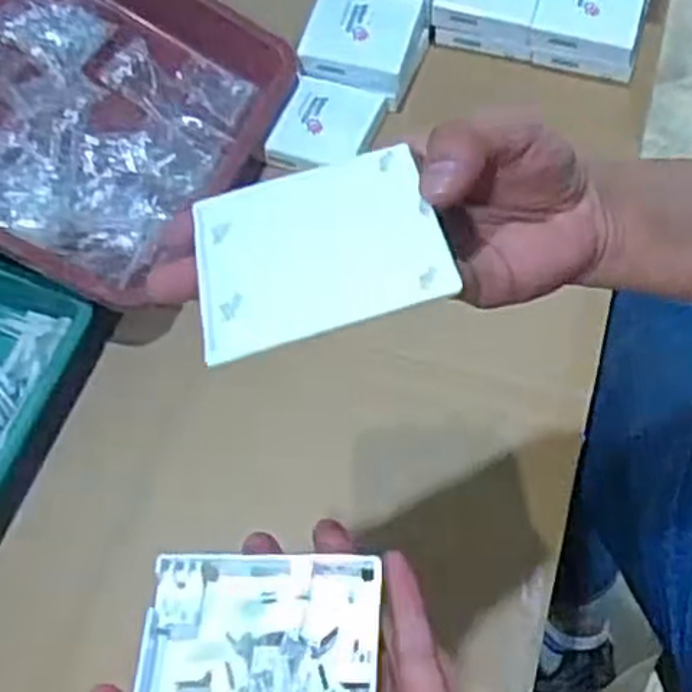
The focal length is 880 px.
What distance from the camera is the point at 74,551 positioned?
61.5 cm

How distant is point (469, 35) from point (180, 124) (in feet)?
0.831

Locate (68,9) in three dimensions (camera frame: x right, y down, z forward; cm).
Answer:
(-20.8, -25.6, 68.1)

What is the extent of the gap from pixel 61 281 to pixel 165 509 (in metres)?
0.168

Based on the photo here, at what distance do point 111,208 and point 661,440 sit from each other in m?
0.421

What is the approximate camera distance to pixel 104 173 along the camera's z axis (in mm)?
650

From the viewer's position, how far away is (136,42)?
2.270 ft

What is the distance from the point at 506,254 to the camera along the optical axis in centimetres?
35.2

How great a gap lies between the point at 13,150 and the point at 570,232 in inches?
17.17

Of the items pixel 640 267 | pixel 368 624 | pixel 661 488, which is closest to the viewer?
pixel 368 624

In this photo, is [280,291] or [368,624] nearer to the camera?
[280,291]

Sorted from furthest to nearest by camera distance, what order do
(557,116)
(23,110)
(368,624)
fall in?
(557,116) > (23,110) > (368,624)

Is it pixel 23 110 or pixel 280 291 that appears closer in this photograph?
pixel 280 291

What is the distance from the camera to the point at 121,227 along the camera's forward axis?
65.0 centimetres

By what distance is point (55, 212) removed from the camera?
632 millimetres

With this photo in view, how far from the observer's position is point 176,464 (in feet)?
2.021

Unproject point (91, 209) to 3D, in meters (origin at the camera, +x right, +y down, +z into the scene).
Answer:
(-0.179, -0.098, 0.643)

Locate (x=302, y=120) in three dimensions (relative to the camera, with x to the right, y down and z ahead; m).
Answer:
(-0.033, -0.176, 0.685)

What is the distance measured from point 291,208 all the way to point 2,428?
34.5 centimetres

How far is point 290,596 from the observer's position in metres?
0.353

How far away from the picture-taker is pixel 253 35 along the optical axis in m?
0.687

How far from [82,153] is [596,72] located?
0.418 metres
